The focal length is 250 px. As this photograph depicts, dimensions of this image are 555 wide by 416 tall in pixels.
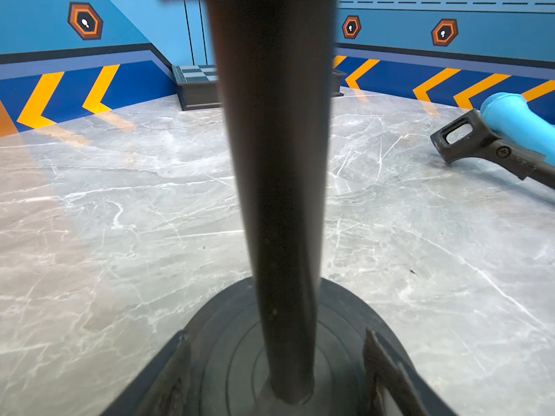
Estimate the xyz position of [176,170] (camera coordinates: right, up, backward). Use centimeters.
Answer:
(-10.6, 3.7, -25.7)

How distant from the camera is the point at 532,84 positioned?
451 mm

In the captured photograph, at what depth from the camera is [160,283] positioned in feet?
0.500

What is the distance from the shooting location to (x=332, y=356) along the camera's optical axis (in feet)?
0.337

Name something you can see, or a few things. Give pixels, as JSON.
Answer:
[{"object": "pole", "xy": [277, 179]}]

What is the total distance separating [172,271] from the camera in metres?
0.160

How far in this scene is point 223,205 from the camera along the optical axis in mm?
213

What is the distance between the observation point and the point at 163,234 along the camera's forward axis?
18.5cm

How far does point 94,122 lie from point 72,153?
10.0cm

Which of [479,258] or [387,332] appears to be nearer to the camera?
[387,332]

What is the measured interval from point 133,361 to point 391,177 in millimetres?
254

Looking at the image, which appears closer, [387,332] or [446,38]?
[387,332]

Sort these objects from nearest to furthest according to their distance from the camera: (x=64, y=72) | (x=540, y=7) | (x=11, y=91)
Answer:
(x=11, y=91)
(x=64, y=72)
(x=540, y=7)

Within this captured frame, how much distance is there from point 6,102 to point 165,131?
213mm

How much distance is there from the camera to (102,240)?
179mm

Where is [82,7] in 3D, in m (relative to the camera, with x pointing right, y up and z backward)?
(-0.283, 0.274, -0.354)

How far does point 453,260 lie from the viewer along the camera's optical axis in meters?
0.173

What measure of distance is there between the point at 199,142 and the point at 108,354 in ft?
0.776
